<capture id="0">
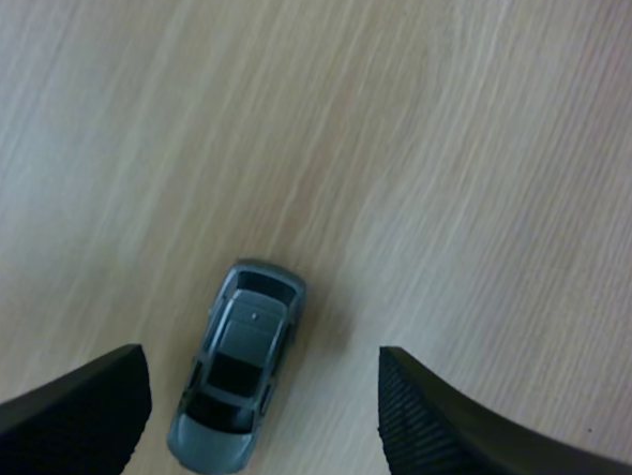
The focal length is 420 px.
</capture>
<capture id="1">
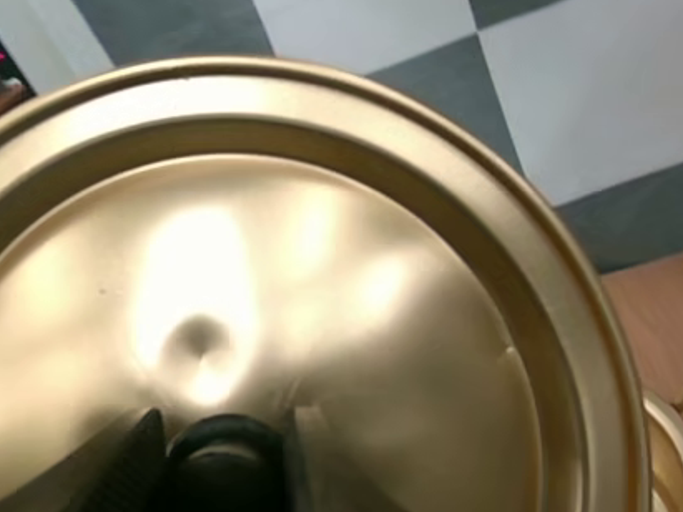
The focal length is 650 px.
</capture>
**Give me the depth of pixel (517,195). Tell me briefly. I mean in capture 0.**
It's roughly 0.149 metres from the lens.

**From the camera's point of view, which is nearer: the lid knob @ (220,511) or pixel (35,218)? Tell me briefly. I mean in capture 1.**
Should be the lid knob @ (220,511).

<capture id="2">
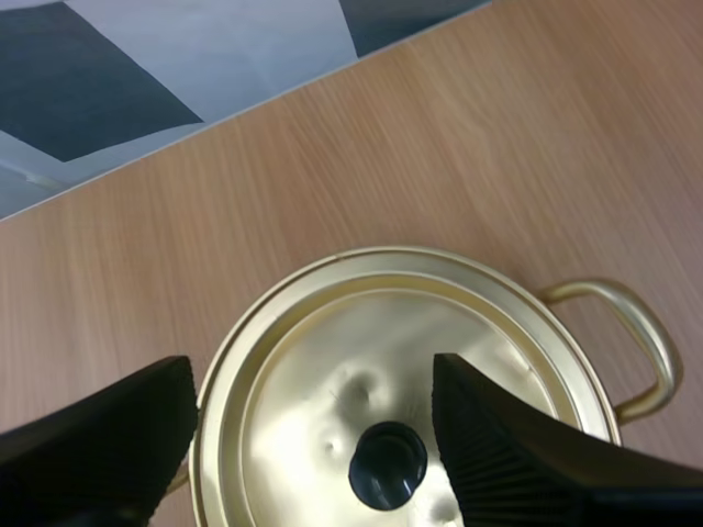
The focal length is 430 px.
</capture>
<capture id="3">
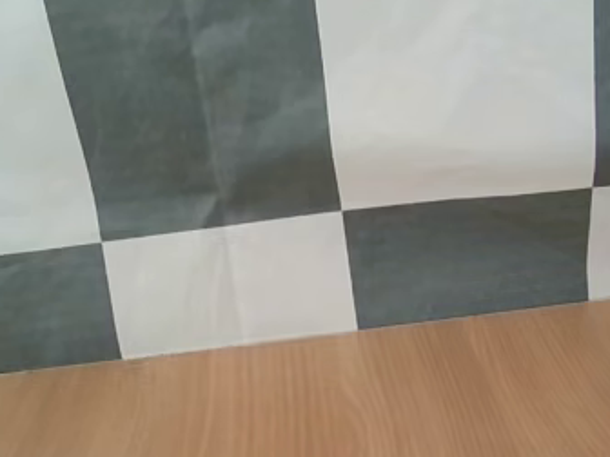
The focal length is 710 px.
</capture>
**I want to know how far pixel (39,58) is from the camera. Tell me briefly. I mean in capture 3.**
It's about 0.434 metres away.

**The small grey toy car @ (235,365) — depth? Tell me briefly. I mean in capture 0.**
Maybe 0.119 metres.

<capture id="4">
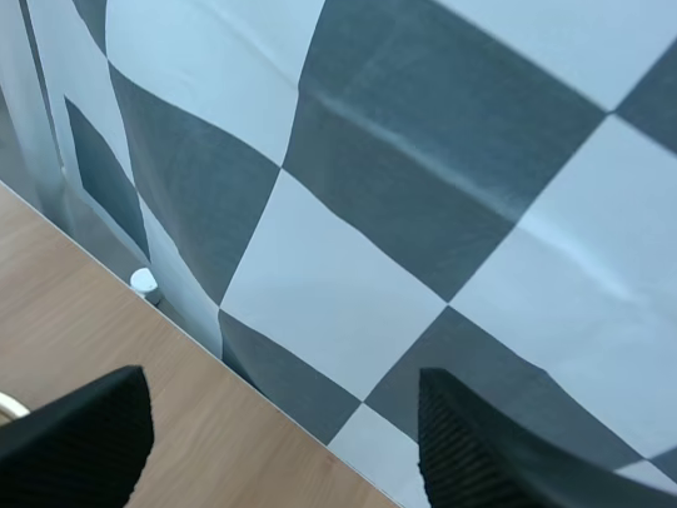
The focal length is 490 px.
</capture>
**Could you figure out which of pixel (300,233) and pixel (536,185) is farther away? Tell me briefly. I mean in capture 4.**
Pixel (300,233).

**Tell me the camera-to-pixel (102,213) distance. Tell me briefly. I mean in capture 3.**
About 0.456 metres.

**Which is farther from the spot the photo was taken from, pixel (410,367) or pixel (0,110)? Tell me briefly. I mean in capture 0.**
It would be pixel (0,110).

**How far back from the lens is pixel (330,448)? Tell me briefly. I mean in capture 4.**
0.481 metres from the camera.

